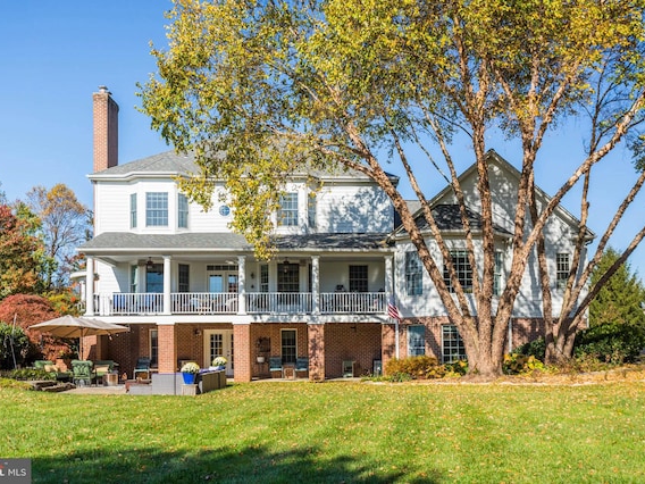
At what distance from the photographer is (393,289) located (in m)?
28.4

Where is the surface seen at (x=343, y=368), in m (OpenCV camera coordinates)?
(0.85, 5.11, 28.90)

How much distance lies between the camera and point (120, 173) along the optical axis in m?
30.0

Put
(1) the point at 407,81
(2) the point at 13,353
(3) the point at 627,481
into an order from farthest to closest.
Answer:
(2) the point at 13,353, (1) the point at 407,81, (3) the point at 627,481

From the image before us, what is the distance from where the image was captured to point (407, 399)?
56.6 feet

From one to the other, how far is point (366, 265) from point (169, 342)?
8.74m

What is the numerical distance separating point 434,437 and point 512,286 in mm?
11290

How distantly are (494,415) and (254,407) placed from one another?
519cm

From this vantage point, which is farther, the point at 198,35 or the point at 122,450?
the point at 198,35

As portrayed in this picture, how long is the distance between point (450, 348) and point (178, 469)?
1880 cm

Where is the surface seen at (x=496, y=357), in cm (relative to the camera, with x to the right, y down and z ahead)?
(542, 358, 2232)

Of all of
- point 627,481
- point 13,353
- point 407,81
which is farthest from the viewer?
point 13,353

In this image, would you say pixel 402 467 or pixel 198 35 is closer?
pixel 402 467

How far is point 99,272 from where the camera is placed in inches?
1195

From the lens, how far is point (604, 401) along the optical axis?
1593 centimetres

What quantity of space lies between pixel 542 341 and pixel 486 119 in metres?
9.05

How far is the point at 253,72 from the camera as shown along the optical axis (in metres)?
22.1

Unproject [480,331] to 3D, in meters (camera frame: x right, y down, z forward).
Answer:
(4.94, 2.78, 22.41)

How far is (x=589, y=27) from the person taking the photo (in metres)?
18.4

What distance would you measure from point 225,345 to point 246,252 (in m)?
5.28

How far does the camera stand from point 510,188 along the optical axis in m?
28.9

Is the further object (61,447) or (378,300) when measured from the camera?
(378,300)

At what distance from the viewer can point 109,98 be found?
1224 inches
